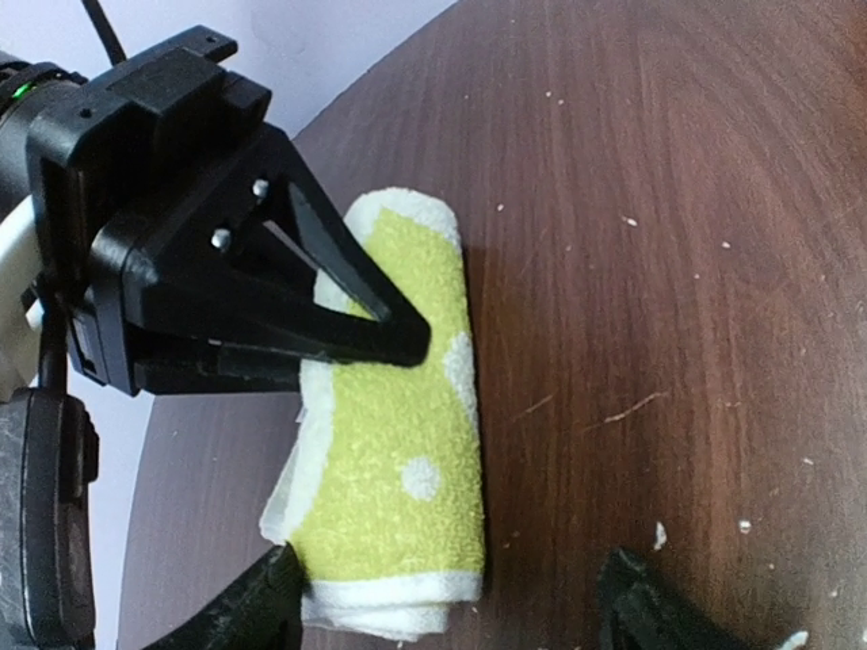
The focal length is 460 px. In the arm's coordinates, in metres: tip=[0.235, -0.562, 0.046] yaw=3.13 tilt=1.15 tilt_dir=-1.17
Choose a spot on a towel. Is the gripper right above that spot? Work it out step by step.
Towel: at (374, 501)
Going straight down, the gripper lands at: (449, 575)
Error right in the image ~ -0.009 m
Error up in the image ~ 0.016 m
Image right, in the arm's axes = (cos(yaw), sin(yaw)) = (cos(3.13), sin(3.13)) = (-1.000, 0.012)
Image up, in the arm's axes = (-sin(yaw), cos(yaw)) = (-0.012, -1.000)
Move = error right * image right + error up * image up = -0.009 * (-1.000, 0.012) + 0.016 * (-0.012, -1.000) = (0.009, -0.016) m
Target = tip + move = (0.235, -0.562) + (0.009, -0.016) = (0.244, -0.578) m
Distance to move = sqrt(0.009**2 + (-0.016)**2) = 0.018 m
Lined up (within 0.02 m)? 0.018 < 0.02, so yes
